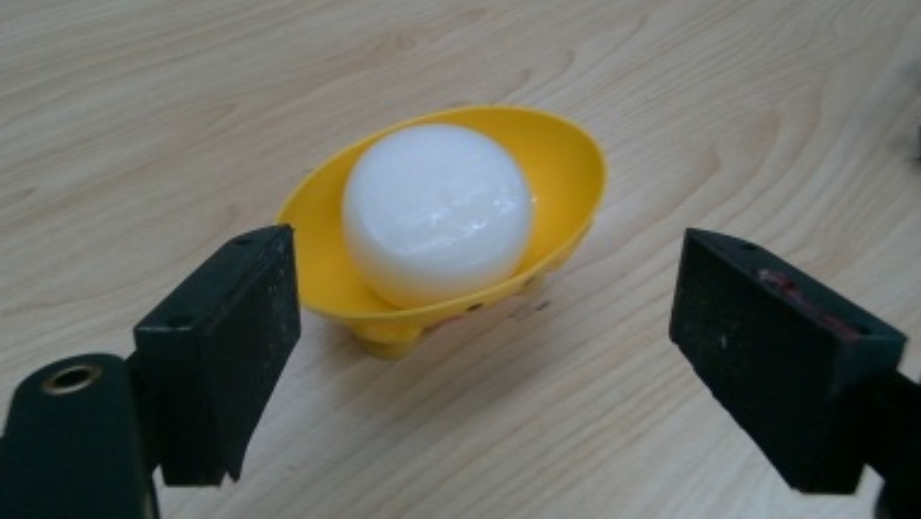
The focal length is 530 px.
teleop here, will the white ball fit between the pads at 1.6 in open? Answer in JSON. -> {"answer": false}
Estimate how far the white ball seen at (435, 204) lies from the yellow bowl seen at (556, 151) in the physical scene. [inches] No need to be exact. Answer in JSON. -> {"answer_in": 3}
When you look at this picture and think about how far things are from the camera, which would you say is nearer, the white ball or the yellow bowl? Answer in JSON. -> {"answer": "white ball"}
